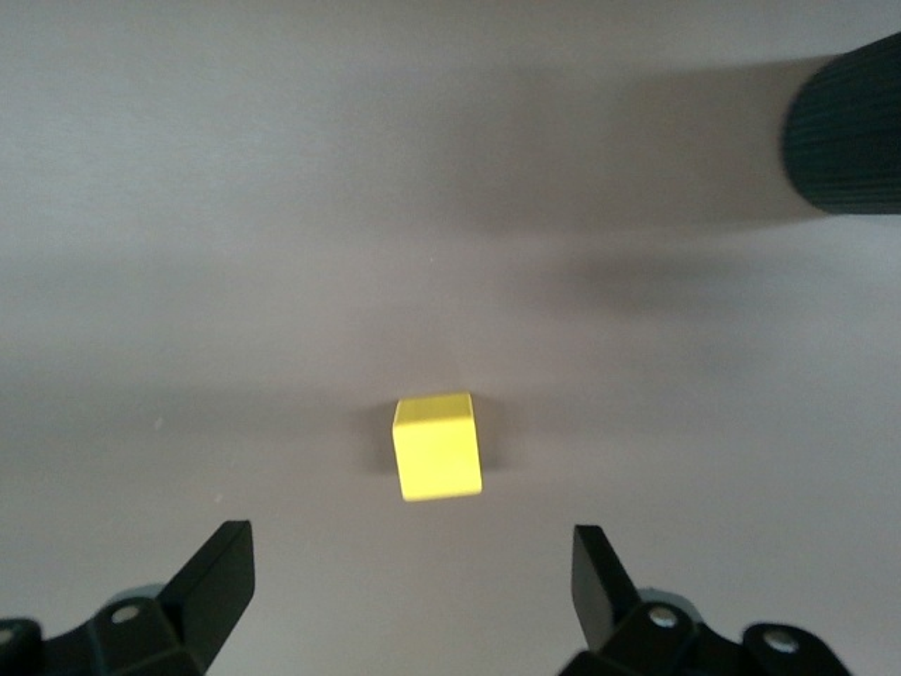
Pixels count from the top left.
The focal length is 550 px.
If the black cylinder at (842,126) were nudged slightly to the left from the camera's view, would the black cylinder at (842,126) and the yellow block at (437,444) end up closer together or further apart? Answer: closer together
Quick one: tapping the yellow block at (437,444) to move it farther from the black cylinder at (842,126). left or right side, as seen in the image? Answer: right
Printing this photo line by line beginning at the top, would the yellow block at (437,444) start printing later than the black cylinder at (842,126)? Answer: yes
